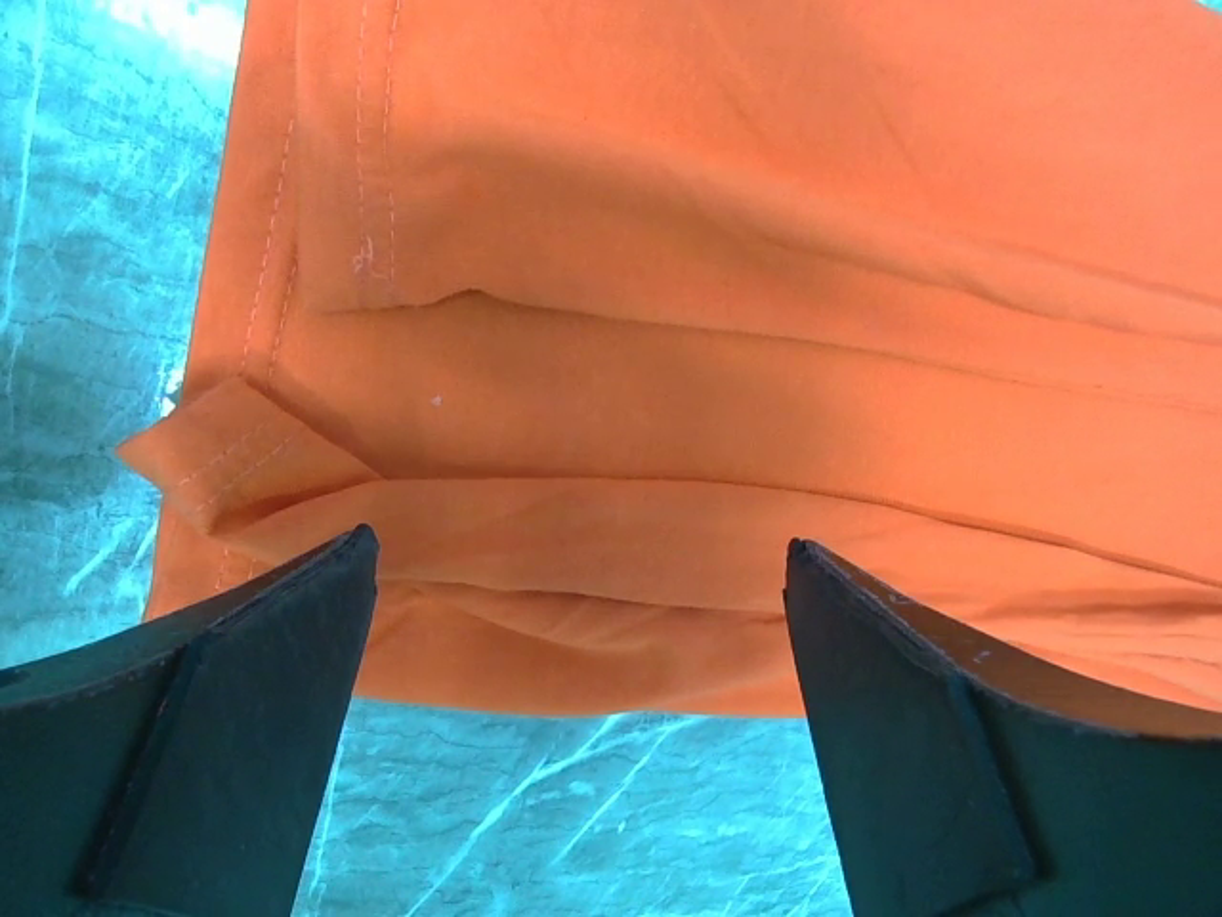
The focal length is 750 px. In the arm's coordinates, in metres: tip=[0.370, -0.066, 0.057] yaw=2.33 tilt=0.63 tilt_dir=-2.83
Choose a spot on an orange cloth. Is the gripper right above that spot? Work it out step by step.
Orange cloth: pixel (600, 300)
Going straight down, the gripper lands at: (537, 485)
Offset right in the picture ~ 0.017 m
Offset up in the picture ~ 0.044 m
Picture right, in the arm's axes = (cos(yaw), sin(yaw)) = (cos(2.33), sin(2.33)) = (-0.688, 0.725)
Picture up, in the arm's axes = (-sin(yaw), cos(yaw)) = (-0.725, -0.688)
Move = offset right * picture right + offset up * picture up = 0.017 * (-0.688, 0.725) + 0.044 * (-0.725, -0.688) = (-0.044, -0.018) m
New position = tip + move = (0.370, -0.066) + (-0.044, -0.018) = (0.326, -0.084) m
Length of the move = sqrt((-0.044)**2 + (-0.018)**2) = 0.048 m
Lined up (within 0.02 m)? 0.048 >= 0.02, so no
